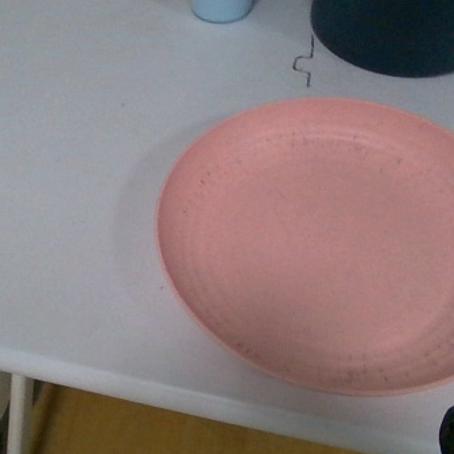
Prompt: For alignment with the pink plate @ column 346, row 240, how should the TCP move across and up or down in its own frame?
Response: Right 4.5 in and down 2.9 in.

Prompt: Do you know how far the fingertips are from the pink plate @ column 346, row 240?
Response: 11.1 in.

